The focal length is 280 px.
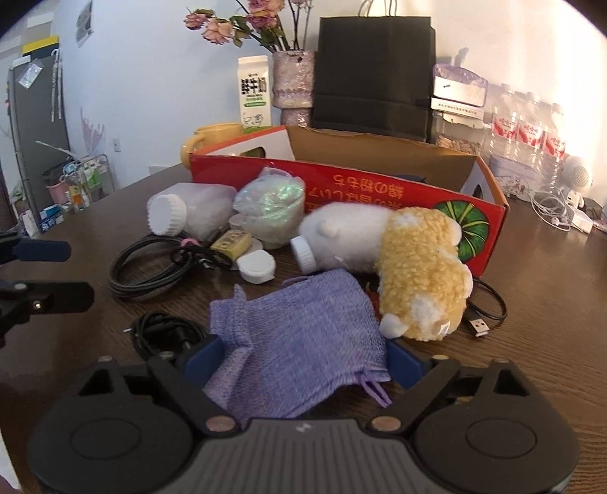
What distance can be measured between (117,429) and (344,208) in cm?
19.0

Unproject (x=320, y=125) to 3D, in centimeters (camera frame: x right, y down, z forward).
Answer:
(3.6, -33.8, 57.8)

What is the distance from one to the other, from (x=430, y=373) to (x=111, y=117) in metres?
1.821

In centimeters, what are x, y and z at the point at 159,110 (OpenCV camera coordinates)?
(-63.0, -70.7, 95.0)

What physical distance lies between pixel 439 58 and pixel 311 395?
2.281 ft

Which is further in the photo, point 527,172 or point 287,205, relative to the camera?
point 527,172

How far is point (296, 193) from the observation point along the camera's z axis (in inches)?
8.87

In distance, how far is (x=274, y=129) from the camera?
16.49 inches

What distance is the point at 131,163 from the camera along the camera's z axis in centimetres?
124.9

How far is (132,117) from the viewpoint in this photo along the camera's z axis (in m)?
1.056

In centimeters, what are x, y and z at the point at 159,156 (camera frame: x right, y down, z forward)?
(-67.0, -54.2, 110.1)

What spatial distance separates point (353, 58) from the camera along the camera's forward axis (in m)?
0.455

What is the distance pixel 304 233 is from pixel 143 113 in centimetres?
131.5

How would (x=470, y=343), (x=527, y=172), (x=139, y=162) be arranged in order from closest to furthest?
(x=470, y=343) < (x=527, y=172) < (x=139, y=162)

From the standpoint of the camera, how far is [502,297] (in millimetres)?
199

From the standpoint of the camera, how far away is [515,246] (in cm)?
26.9

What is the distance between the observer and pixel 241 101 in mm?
557

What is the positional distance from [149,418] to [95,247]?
0.312 meters

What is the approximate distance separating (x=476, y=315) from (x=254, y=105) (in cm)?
62.4

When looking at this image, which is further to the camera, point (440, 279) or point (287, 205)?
point (287, 205)

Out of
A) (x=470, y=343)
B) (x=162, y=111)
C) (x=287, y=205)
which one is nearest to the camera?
(x=470, y=343)

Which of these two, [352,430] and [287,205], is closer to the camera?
[352,430]

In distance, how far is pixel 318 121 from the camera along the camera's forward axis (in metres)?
0.576
